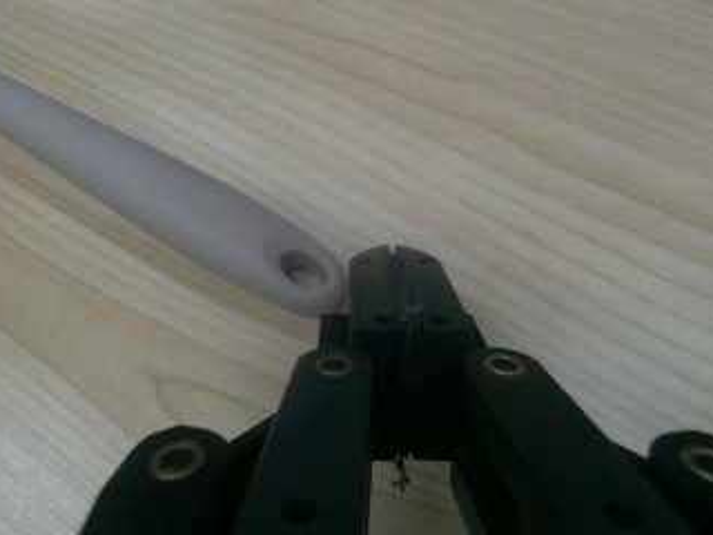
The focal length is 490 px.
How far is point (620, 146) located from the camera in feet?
0.497

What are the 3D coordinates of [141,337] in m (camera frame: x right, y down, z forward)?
(-0.053, 0.017, 0.117)

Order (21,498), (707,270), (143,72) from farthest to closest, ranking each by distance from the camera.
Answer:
(143,72) > (707,270) > (21,498)

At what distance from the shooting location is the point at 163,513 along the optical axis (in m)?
0.049

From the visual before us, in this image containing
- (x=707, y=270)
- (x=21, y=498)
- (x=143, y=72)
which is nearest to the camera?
(x=21, y=498)

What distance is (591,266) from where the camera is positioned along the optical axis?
132mm

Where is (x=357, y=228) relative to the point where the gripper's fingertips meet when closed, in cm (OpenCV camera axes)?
(-0.5, -1.7, 2.2)

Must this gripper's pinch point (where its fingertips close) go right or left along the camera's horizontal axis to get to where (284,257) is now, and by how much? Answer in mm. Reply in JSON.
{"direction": "left", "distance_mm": 20}

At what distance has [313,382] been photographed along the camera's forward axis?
6.8 cm

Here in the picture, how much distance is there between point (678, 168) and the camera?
148 millimetres

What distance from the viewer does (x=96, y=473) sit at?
0.103 meters

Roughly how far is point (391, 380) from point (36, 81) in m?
0.158

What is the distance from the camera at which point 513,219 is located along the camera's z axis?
137 millimetres

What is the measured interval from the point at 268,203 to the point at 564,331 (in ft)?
0.281

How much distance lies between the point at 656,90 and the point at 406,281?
0.133m

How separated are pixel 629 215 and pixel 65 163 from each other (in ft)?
0.518

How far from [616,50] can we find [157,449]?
0.624 ft

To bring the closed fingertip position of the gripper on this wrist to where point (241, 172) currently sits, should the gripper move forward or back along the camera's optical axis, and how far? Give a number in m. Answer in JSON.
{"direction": "forward", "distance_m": 0.029}

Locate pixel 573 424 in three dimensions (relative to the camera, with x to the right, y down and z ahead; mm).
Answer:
(27, 19, 60)

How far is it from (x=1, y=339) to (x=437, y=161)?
0.126 metres

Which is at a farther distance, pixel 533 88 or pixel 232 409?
pixel 533 88

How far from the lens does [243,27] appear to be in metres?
0.171

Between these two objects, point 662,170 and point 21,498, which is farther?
point 662,170

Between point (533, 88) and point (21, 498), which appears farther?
point (533, 88)

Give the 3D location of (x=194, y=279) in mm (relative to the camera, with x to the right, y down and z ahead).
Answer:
(-42, 3, 125)

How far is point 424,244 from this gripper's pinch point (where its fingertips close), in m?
0.027

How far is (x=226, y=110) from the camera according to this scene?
0.501 feet
